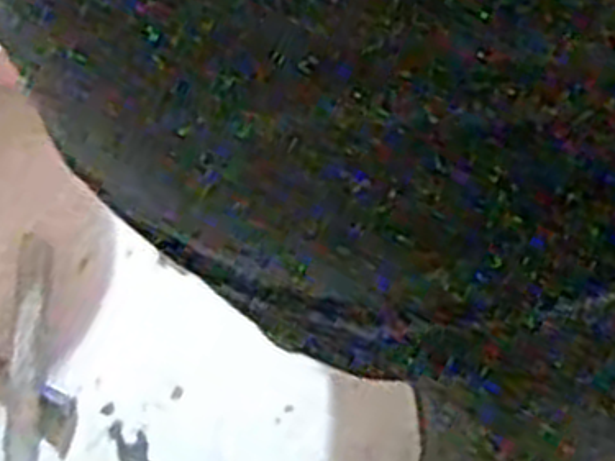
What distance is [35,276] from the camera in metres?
1.431

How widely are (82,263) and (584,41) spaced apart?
42.73 inches

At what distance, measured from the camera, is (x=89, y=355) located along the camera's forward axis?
141.9cm

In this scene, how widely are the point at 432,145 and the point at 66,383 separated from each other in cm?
103.5

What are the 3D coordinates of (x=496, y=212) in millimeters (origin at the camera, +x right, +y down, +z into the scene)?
(63, -6, 435)

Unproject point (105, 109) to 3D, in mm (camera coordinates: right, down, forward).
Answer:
(-69, -41, 444)

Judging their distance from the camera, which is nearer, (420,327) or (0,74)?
(420,327)

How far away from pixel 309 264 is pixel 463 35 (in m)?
0.095

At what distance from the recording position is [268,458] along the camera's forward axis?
1.368 meters

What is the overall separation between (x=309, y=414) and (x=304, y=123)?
3.164 feet

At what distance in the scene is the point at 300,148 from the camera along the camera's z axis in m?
0.446

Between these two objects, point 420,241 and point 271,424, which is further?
point 271,424

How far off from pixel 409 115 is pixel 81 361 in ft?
3.386

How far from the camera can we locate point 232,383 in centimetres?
140.2

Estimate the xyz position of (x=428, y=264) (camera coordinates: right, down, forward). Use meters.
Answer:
(0.042, 0.012, 0.446)

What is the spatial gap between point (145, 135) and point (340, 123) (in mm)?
67

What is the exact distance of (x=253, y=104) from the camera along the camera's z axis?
0.446 m

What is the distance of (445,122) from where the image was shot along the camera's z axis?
43.7 centimetres

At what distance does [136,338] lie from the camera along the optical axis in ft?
4.669

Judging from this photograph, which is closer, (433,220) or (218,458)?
(433,220)

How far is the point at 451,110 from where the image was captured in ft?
1.430
